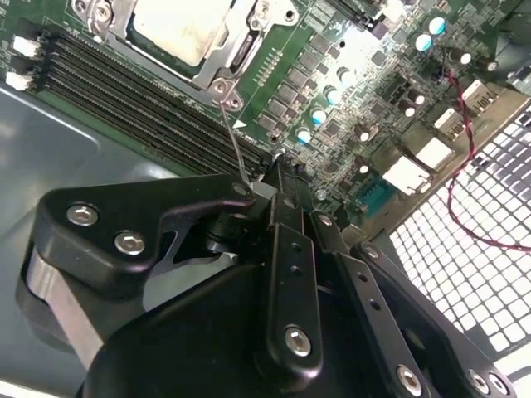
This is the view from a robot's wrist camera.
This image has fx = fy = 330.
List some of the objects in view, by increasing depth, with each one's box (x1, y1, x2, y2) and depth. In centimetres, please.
- black memory slot: [56, 35, 265, 162]; 17.9 cm
- green circuit board: [0, 0, 519, 220]; 19.0 cm
- black memory slot: [51, 57, 236, 170]; 19.4 cm
- black memory slot: [47, 72, 227, 173]; 19.4 cm

